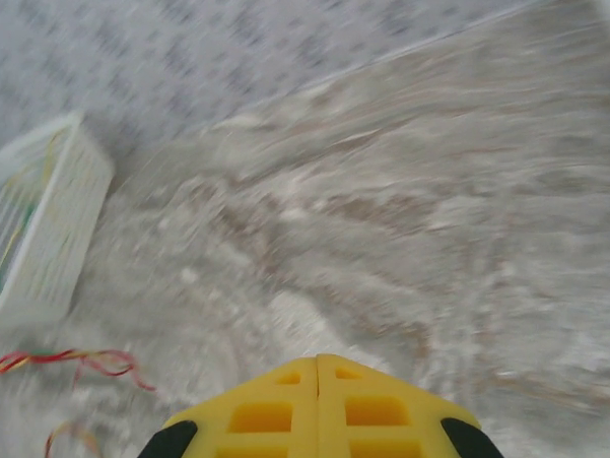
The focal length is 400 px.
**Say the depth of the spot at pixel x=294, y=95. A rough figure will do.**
roughly 551 millimeters

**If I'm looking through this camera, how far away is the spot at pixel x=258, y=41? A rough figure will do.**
roughly 511 millimeters

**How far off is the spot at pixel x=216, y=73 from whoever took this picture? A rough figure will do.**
roughly 560 millimeters

